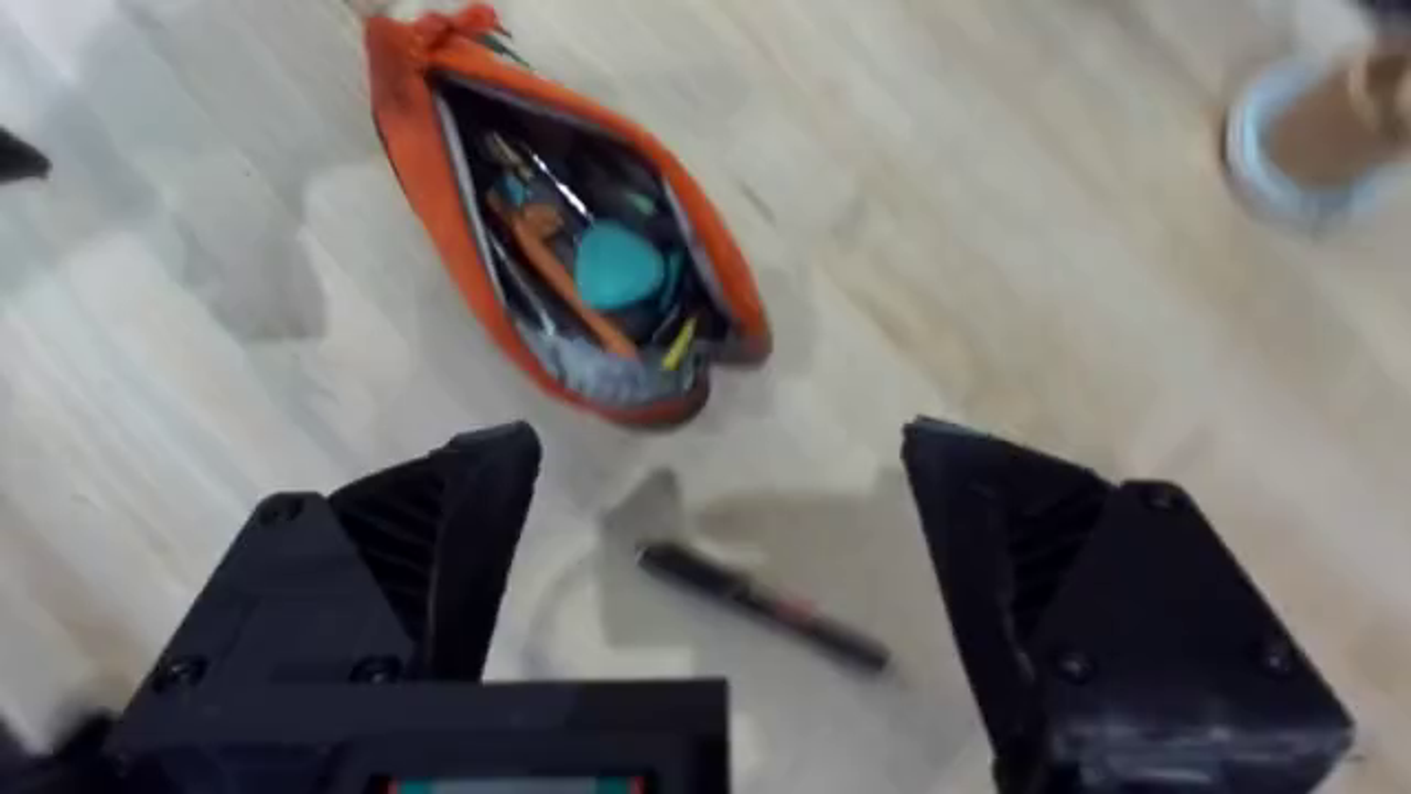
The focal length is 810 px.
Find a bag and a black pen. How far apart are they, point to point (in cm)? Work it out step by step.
Bag: at (589, 254), depth ~ 37.3 cm
Black pen: at (669, 561), depth ~ 39.2 cm
Difference in the image plane ~ 15.0 cm
Depth difference = 39.2 - 37.3 = 1.9 cm
Straight-line distance = sqrt(difference in the image plane**2 + depth difference**2) = sqrt(15.0**2 + 1.9**2) = 15.1 cm
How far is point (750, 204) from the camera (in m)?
0.42
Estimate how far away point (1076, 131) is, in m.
0.42
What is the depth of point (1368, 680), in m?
0.39
